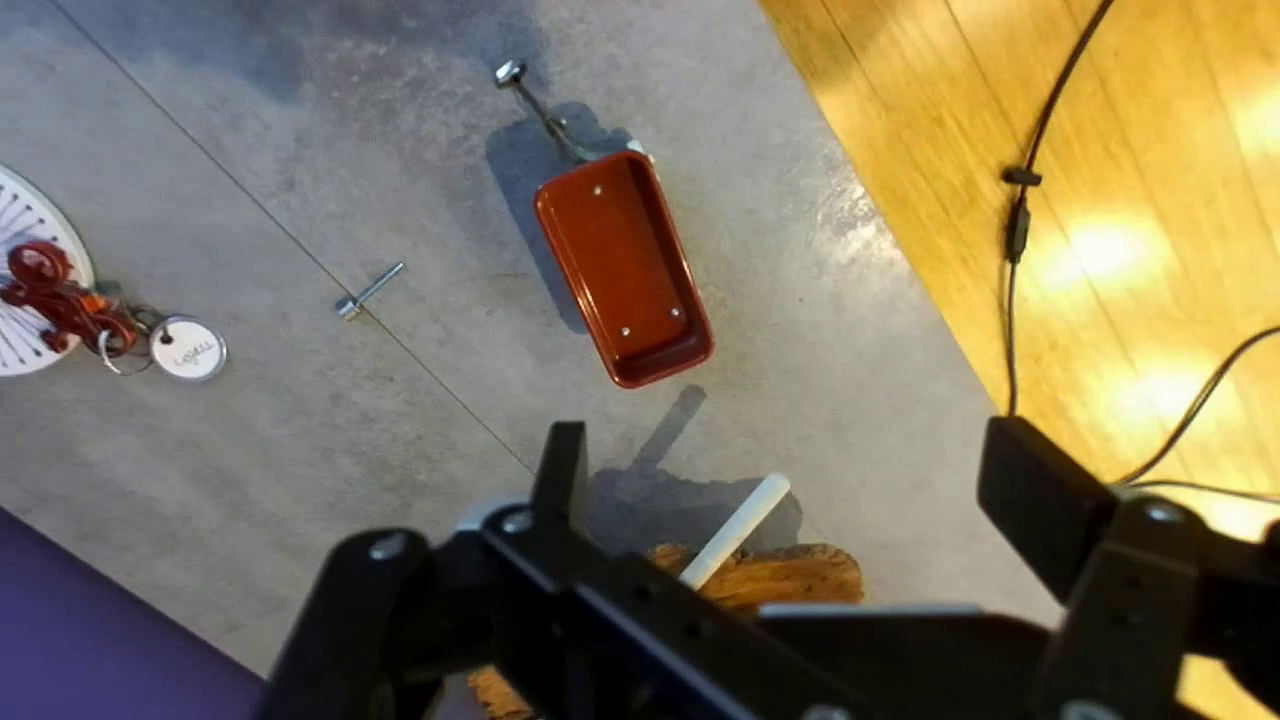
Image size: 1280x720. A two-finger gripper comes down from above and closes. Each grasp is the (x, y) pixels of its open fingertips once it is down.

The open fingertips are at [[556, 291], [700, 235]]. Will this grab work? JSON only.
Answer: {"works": true}

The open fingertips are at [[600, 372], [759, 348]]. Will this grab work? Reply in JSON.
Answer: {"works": false, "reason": "slips"}

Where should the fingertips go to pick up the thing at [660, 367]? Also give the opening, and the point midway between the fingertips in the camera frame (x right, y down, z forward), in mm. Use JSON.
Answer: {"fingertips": [[554, 293], [703, 235]], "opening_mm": 75, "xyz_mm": [-7, -46, 342]}

